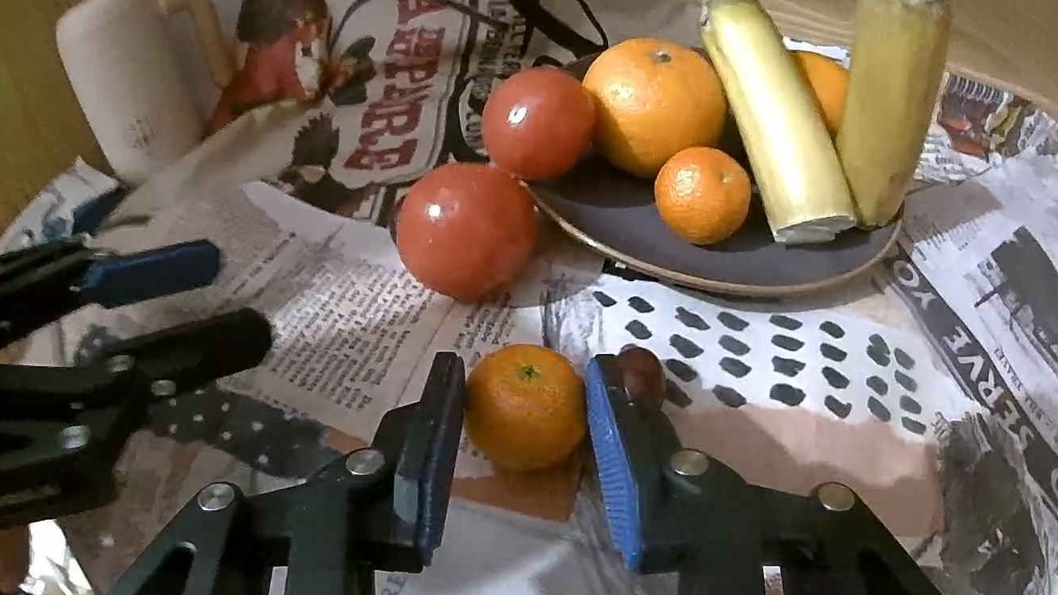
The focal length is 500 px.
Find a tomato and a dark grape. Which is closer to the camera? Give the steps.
Tomato: pixel (537, 122), depth ≈ 17.8 cm
Dark grape: pixel (644, 368), depth ≈ 13.4 cm
Comparison: 13.4 < 17.8
Answer: dark grape
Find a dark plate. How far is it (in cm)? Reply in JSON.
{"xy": [736, 260], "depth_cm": 17.3}
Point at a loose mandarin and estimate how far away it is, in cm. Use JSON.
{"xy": [525, 406], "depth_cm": 11.8}
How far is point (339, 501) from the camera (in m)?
0.066
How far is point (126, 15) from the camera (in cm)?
22.2
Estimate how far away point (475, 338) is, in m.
0.168
